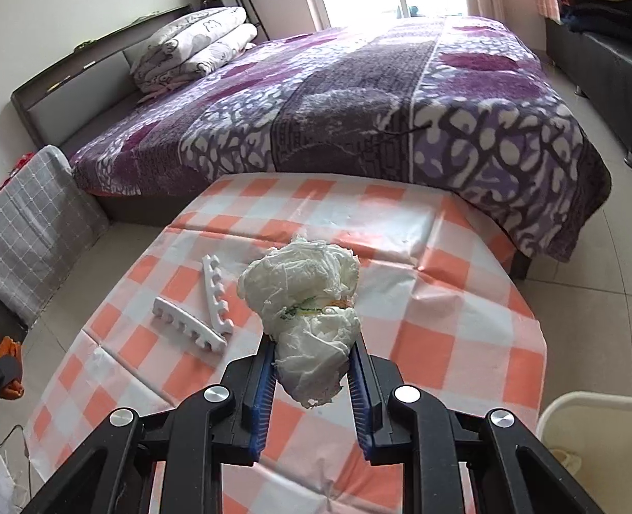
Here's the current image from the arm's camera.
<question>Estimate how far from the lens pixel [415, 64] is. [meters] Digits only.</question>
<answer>0.589</answer>
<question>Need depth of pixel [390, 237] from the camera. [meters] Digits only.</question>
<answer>0.375</answer>
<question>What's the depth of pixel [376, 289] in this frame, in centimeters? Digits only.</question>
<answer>32.9</answer>
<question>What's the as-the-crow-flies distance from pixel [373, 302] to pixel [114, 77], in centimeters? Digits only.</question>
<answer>199.7</answer>
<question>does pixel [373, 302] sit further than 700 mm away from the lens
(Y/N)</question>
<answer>N.</answer>
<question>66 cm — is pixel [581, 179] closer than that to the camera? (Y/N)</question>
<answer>Y.</answer>
